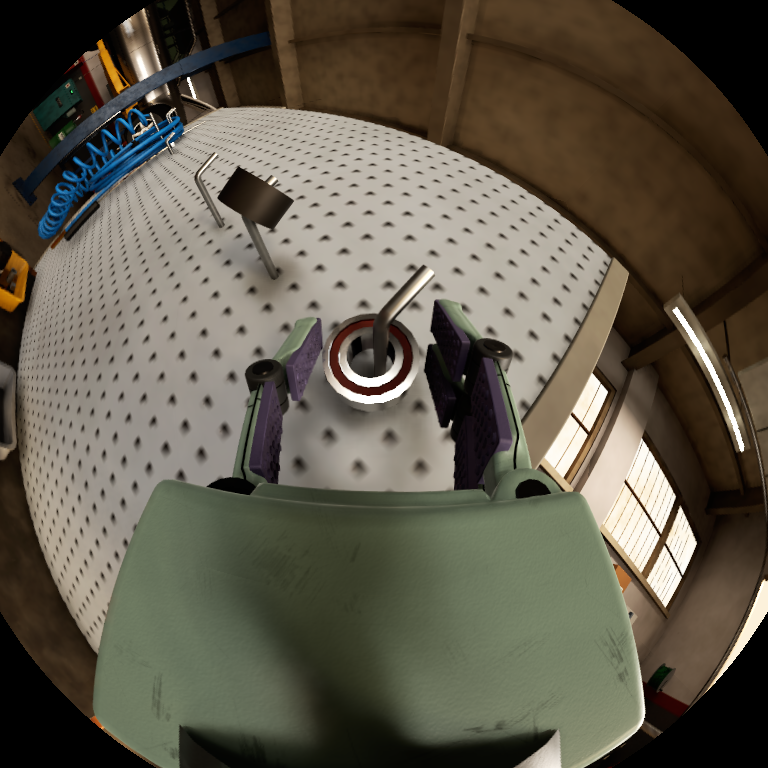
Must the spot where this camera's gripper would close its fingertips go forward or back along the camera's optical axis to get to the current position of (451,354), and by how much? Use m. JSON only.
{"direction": "back", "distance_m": 0.027}

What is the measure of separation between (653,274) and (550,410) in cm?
256.2

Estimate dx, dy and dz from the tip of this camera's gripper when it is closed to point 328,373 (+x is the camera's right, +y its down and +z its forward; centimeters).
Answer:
(-2.4, 1.1, 0.7)

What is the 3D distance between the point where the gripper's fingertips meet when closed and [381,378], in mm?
16

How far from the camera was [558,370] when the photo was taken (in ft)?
0.647

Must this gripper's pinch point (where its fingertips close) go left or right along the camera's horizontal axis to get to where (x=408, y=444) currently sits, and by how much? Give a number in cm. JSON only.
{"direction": "right", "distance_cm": 2.1}

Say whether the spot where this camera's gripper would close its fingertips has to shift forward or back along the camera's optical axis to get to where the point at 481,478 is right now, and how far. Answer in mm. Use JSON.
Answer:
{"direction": "back", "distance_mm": 66}

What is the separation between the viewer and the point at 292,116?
15.34 inches

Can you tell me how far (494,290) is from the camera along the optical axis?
8.79 inches

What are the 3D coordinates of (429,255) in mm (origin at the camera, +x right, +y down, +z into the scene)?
(43, -122, 233)

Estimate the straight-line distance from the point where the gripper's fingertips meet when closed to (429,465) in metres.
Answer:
0.094

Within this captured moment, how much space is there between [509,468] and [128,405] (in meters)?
0.310

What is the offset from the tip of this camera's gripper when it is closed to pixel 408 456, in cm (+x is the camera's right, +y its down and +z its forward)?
(2.1, 6.6, 5.0)

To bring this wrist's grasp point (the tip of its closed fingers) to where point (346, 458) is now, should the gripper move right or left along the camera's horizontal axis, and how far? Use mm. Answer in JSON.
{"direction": "left", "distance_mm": 21}

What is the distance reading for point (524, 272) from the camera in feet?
0.764

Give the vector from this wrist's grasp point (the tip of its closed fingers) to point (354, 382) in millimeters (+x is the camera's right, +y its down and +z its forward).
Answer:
(-11, 16, 6)

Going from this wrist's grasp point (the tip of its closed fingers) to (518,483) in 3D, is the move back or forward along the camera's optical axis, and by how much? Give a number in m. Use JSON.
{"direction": "back", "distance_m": 0.085}

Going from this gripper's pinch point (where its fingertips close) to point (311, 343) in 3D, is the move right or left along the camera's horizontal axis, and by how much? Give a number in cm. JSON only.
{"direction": "left", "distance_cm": 3.0}

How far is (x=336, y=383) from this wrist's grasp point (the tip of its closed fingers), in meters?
0.026

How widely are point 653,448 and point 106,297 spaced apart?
347.1cm
